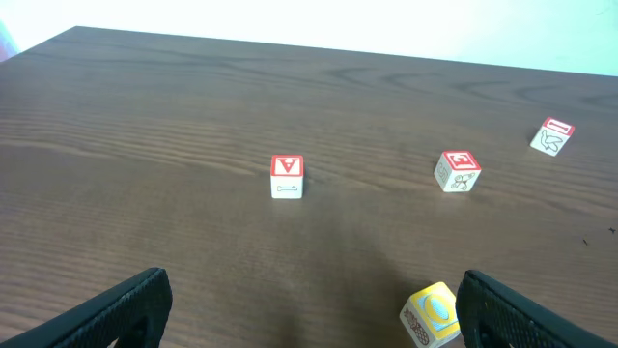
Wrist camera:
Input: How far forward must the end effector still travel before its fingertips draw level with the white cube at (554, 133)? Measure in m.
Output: 0.279 meters in the pointing direction.
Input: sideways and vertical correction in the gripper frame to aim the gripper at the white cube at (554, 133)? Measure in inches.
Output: Shift 11.3 inches to the right and 1.8 inches down.
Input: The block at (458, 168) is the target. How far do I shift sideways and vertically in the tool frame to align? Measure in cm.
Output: The in-plane displacement from the gripper axis to the block at (458, 168) amounts to 14.5 centimeters to the right and 5.8 centimeters down.
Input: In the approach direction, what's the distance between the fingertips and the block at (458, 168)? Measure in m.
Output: About 0.209 meters, forward only.
